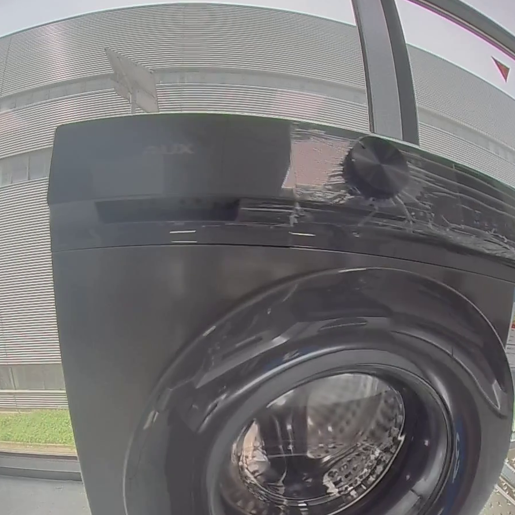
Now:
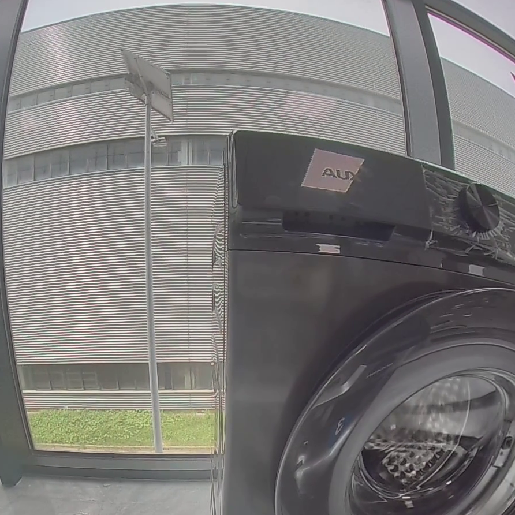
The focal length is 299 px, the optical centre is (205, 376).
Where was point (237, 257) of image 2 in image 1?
[74, 253]
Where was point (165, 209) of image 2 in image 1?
hidden
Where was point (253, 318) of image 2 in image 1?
[95, 317]
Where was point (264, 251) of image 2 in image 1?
[101, 244]
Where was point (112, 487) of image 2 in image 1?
[65, 489]
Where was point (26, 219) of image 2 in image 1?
out of view
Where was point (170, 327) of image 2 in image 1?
hidden
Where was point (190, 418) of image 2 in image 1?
hidden
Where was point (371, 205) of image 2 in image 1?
[226, 179]
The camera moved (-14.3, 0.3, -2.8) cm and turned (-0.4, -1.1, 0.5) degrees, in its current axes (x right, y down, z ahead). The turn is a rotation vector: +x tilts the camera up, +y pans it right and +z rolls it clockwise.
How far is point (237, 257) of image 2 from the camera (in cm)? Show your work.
Same point in image 1: (74, 253)
Lens distortion: too large to triangulate
Depth by eye ~ 27.2 cm
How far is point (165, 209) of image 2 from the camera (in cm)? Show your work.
Same point in image 1: hidden, so can't triangulate
Depth by eye ~ 84.6 cm
